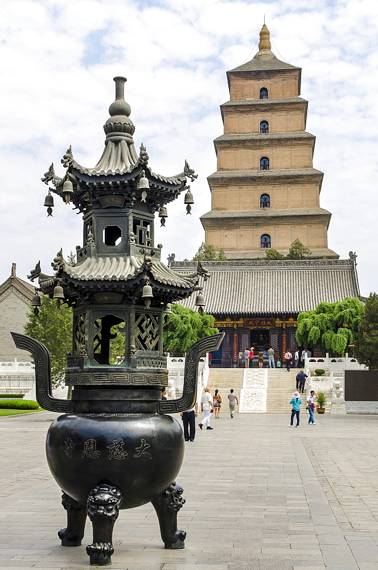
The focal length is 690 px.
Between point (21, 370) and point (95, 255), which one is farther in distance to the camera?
point (21, 370)

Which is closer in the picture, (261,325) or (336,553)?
(336,553)

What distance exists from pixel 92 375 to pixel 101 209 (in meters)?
2.01

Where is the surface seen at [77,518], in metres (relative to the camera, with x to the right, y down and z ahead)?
(-1.17, 2.47, 7.30)

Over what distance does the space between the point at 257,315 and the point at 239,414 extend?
1440cm

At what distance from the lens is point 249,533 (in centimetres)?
775

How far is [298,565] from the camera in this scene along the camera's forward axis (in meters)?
6.46

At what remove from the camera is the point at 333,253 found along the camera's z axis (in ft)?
164

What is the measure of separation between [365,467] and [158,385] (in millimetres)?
7491

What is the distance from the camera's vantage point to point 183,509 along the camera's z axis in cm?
927

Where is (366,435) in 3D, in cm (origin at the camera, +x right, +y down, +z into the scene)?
(530, 448, 2066)

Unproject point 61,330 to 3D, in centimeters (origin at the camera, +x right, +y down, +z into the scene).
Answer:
(-497, 179, 2703)

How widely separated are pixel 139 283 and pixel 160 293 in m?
0.42

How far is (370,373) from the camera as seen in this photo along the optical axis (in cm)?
3269

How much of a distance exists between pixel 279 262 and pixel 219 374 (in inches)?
509

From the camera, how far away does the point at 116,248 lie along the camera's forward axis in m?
8.07

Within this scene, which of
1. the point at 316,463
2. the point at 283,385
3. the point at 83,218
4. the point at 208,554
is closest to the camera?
the point at 208,554

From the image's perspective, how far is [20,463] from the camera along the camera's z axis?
46.6ft

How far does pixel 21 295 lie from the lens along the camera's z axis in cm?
4828

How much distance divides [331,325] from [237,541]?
1204 inches

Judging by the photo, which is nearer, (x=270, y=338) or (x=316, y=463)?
(x=316, y=463)

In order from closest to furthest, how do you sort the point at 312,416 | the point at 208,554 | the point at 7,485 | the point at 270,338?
the point at 208,554 → the point at 7,485 → the point at 312,416 → the point at 270,338

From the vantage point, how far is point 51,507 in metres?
9.47
